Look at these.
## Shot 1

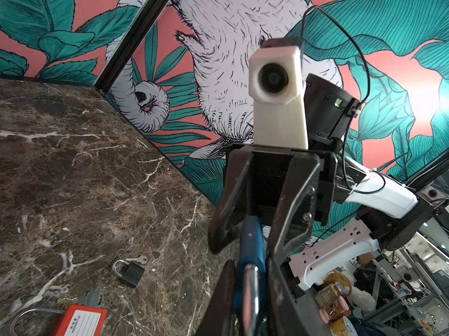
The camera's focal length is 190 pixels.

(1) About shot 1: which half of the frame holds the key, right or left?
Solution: Left.
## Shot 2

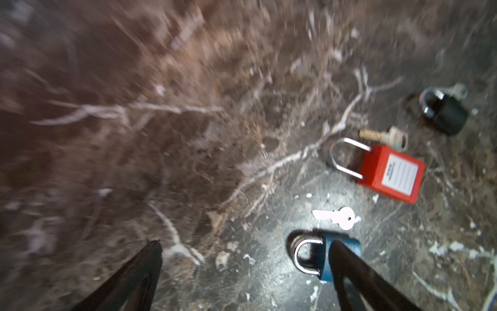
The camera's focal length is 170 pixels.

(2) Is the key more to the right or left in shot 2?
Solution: Right.
